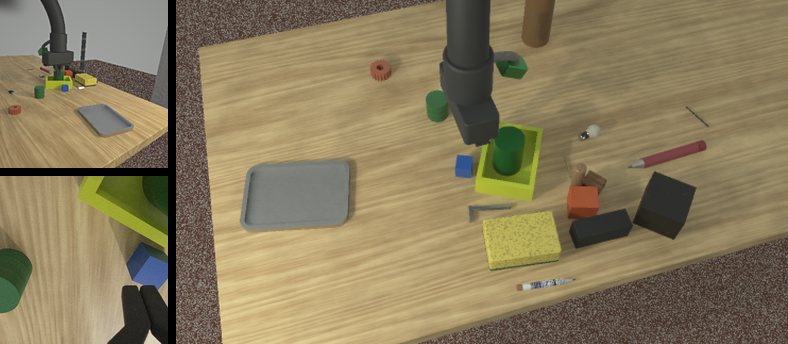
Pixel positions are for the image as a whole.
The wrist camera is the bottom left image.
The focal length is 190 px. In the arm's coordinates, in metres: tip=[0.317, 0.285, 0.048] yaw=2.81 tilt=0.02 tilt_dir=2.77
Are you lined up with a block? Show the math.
Block: at (149, 266)
Going straight down, the gripper lands at: (119, 242)
Offset right in the image ≈ 0.021 m
Offset up in the image ≈ -0.009 m
Image right, in the arm's axes = (cos(yaw), sin(yaw)) = (cos(2.81), sin(2.81)) = (-0.946, 0.326)
Image up, in the arm's axes = (-sin(yaw), cos(yaw)) = (-0.326, -0.946)
Move = offset right × image right + offset up × image up = 0.021 × (-0.946, 0.326) + (-0.009) × (-0.326, -0.946) = (-0.017, 0.015) m
Goal = tip + move = (0.317, 0.285) + (-0.017, 0.015) = (0.300, 0.300) m
Distance to move = √((-0.017)² + 0.015²) = 0.023 m
Lined up (within 0.02 m)? 0.023 ≥ 0.02, so no
